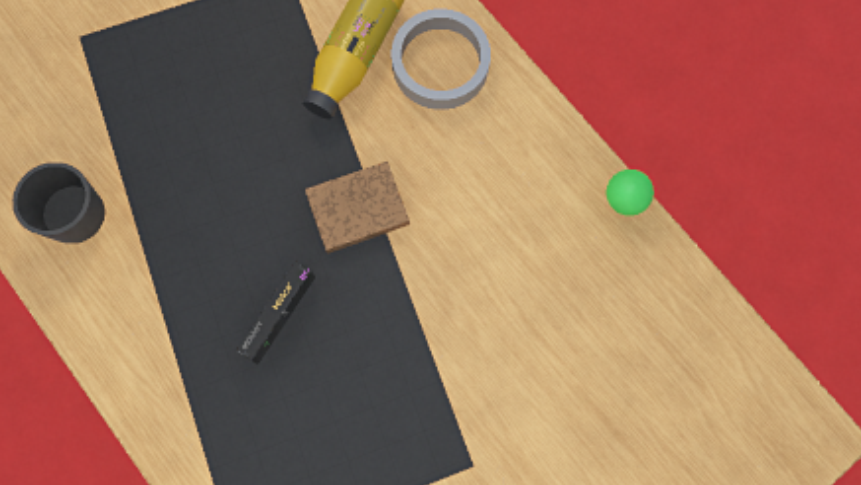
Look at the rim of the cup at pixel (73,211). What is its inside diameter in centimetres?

approx. 5.7 centimeters

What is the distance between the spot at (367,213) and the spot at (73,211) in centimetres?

approx. 26.6 centimeters

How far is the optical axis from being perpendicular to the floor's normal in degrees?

approx. 76°

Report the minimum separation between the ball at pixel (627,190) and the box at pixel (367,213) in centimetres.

approx. 18.1 centimeters

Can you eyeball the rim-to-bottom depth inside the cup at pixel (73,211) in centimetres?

approx. 4.5 centimeters

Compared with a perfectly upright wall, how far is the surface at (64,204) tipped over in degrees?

approx. 89°

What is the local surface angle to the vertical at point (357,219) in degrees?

approx. 90°

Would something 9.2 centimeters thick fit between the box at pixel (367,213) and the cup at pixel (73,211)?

yes

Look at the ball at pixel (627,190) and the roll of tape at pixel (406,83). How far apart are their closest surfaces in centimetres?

approx. 15.1 centimeters

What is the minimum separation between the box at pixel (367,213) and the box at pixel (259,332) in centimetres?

approx. 2.4 centimeters

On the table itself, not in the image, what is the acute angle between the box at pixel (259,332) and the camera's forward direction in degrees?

approx. 28°

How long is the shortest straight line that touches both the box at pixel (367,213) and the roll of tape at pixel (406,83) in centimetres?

approx. 6.9 centimeters

